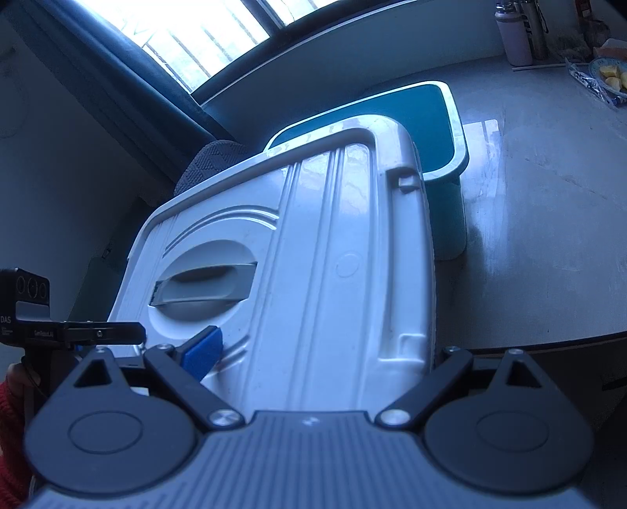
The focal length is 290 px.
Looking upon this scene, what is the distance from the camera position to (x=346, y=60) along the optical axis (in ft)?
2.375

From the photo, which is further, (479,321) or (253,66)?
(253,66)

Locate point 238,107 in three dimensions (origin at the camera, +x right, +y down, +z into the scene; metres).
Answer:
(-0.270, -0.585, 0.952)

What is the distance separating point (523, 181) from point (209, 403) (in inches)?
18.83

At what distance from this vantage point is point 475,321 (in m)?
0.295

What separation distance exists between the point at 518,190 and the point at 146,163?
3.993ft

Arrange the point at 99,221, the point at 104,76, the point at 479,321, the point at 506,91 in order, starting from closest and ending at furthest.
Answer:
the point at 479,321 < the point at 506,91 < the point at 104,76 < the point at 99,221

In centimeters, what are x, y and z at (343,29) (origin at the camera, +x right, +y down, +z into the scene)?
(9.4, -68.0, 63.8)

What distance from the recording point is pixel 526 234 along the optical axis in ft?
0.999

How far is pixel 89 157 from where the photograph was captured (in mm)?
1183

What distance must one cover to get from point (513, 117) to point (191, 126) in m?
1.058

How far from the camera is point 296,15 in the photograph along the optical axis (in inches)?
28.89

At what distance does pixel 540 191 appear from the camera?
12.58 inches

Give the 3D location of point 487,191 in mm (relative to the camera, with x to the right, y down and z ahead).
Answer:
(268, -112, 375)

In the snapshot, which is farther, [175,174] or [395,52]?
[175,174]

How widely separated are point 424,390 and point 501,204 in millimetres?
392

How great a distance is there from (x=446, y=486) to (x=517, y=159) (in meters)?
0.508

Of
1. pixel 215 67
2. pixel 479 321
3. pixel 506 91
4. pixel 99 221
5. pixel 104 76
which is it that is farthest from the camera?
pixel 99 221

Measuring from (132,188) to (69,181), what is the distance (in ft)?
1.280

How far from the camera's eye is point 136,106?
82.7 centimetres

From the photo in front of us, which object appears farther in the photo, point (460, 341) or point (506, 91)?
point (506, 91)

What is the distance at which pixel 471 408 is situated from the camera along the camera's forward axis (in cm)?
5.5

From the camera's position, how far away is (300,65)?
2.526 feet
